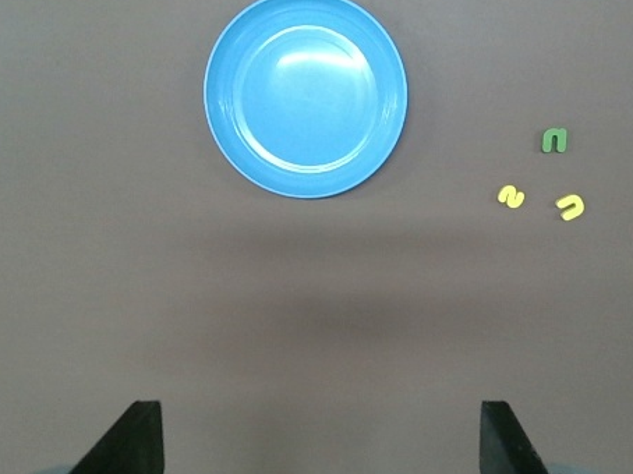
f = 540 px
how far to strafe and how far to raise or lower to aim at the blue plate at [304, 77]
4.2 centimetres to the left, 15.9 centimetres up.
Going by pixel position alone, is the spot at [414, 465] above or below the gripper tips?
Below.
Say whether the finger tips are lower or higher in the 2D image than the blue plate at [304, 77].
Lower.
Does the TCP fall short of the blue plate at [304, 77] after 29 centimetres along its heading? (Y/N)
Y.
